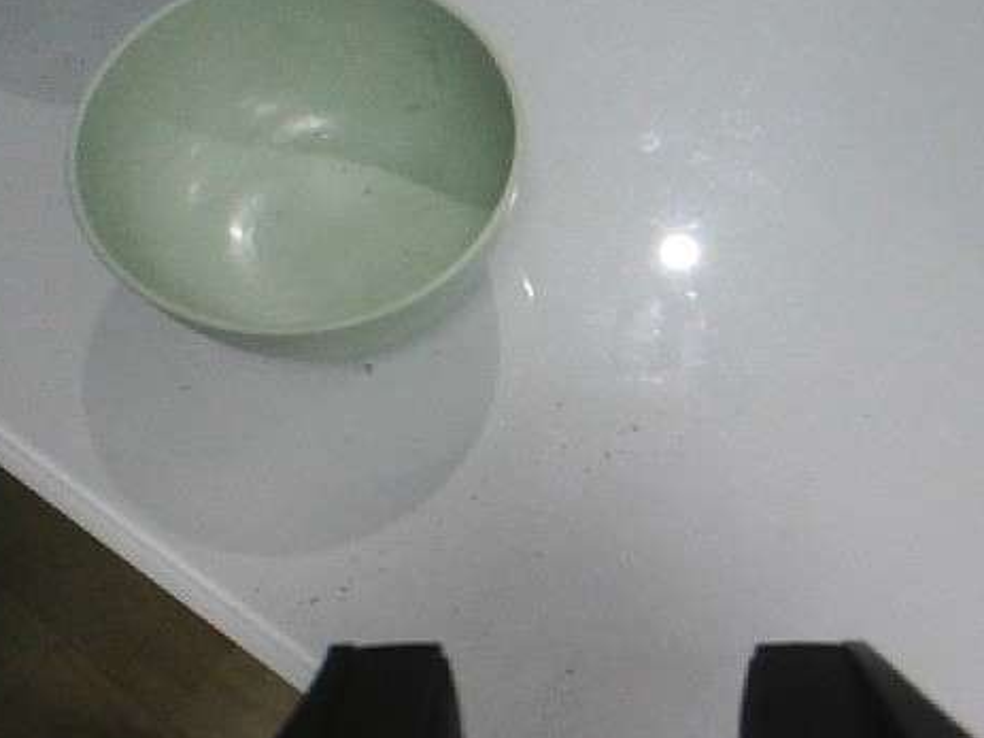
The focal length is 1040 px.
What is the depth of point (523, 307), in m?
0.358
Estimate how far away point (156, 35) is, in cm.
32.0
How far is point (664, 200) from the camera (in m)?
0.377
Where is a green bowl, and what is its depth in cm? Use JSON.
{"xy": [296, 141], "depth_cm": 37.0}
